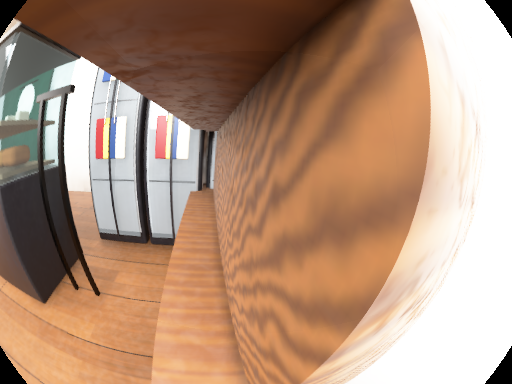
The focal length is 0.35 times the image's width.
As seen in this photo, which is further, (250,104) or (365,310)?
(250,104)

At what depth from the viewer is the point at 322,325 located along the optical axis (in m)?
0.07

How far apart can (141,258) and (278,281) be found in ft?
5.41

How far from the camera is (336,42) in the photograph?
63 millimetres

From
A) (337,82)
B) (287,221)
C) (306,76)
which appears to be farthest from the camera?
(287,221)

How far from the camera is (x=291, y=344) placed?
3.79 inches

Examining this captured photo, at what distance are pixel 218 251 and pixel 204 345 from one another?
0.42m

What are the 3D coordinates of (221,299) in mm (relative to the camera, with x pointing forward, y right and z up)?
(457, -101, -316)

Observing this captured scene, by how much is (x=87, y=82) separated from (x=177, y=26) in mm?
4277

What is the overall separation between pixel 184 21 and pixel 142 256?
1738mm

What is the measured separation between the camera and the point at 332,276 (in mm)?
71

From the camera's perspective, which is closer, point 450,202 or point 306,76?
point 450,202

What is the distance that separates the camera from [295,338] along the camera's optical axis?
3.66 inches

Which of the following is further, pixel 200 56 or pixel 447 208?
pixel 200 56

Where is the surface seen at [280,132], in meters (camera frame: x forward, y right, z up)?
(0.138, 0.020, 0.048)

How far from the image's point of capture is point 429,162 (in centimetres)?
3.4

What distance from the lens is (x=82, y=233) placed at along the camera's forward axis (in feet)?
4.40

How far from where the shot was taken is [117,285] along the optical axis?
926mm

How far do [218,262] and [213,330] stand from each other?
0.973 feet

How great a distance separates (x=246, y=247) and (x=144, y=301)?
1177 mm

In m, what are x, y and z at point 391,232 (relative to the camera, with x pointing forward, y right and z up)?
(0.045, 0.043, -0.013)

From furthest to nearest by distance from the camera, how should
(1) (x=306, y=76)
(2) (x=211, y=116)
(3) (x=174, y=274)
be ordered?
(2) (x=211, y=116) > (3) (x=174, y=274) > (1) (x=306, y=76)

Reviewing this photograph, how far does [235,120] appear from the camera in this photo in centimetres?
39.5
